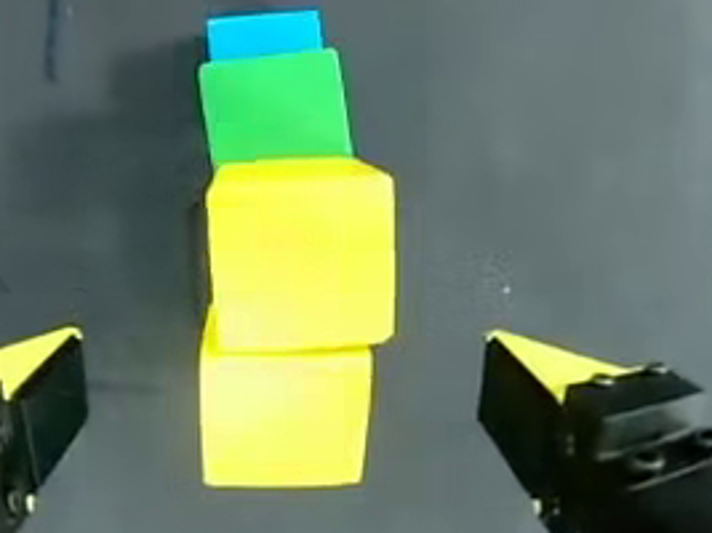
Query: If you measured straight from the surface at column 4, row 374 to the surface at column 393, row 337 with a ruler, what would you get in centimetres? Just the number.
Result: 13.7
Query: What distance is there between the surface at column 6, row 99 and the surface at column 510, row 497 in centimetres? Just the number.
Result: 25.6
Query: Work out how far the surface at column 281, row 67 is from the camera's viewpoint. I need it in centimetres. Just the number.
Result: 11.1
Query: Guess how far the surface at column 6, row 99 is from the lens. I need it in centimetres. Just the number.
Result: 15.2
Query: Is the surface at column 4, row 374 nearer the camera than the surface at column 38, row 294, or is it the reverse?
Result: surface at column 4, row 374
